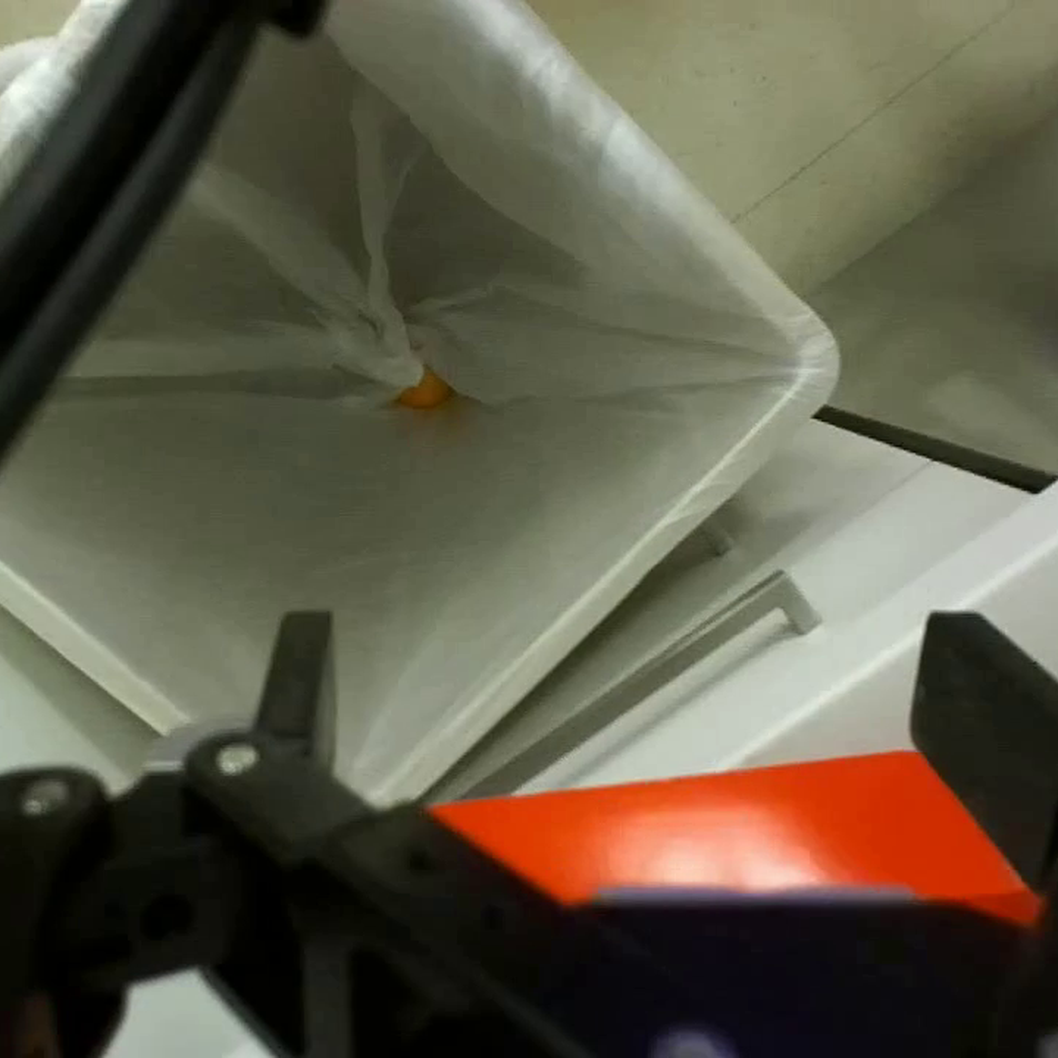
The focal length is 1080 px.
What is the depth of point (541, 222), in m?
0.612
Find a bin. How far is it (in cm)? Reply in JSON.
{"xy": [440, 222], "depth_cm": 86.1}
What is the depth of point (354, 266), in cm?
98.0
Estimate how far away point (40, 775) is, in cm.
10.9
